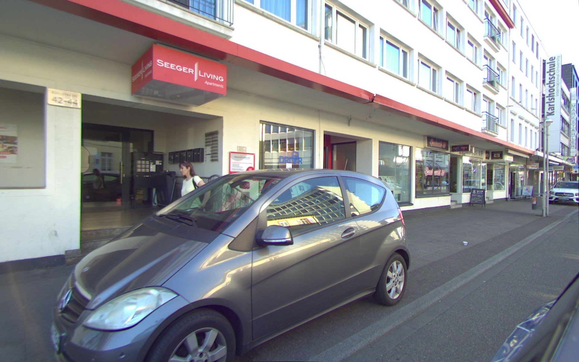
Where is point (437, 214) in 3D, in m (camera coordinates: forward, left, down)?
(12.44, -6.29, 1.46)

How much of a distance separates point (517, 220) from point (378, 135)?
6.20m

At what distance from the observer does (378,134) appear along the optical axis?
10783 mm

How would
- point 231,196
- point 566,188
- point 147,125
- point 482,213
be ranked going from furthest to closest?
1. point 566,188
2. point 482,213
3. point 147,125
4. point 231,196

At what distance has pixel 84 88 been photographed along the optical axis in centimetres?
492

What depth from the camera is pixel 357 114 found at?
31.1 feet

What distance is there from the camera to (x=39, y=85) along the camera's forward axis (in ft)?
15.1

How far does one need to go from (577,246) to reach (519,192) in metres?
24.2

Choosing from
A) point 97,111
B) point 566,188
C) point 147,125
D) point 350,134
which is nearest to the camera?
point 97,111

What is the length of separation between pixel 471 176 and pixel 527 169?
12.9m

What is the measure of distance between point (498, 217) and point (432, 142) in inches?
153

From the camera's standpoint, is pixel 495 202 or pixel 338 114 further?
pixel 495 202

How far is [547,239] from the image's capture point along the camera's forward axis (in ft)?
26.0

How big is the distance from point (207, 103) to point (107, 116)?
381cm

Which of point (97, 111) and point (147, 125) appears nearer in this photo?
point (97, 111)

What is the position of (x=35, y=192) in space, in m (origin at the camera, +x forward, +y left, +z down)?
(4.55, 3.80, 0.22)

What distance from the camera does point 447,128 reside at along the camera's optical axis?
1208 cm

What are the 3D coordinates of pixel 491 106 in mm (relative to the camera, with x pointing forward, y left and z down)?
(20648, -14184, -4704)

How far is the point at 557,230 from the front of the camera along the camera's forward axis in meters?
9.48

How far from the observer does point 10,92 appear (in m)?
5.80

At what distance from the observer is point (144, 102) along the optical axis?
219 inches

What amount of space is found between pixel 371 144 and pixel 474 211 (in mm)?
7030

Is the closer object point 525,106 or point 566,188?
point 566,188
